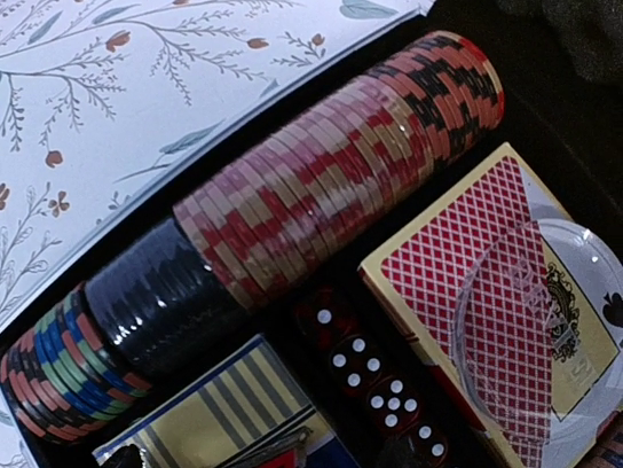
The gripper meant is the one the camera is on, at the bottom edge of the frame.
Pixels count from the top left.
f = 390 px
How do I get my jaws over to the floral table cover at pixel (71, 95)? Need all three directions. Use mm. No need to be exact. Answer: left: 98, up: 93 and forward: 134
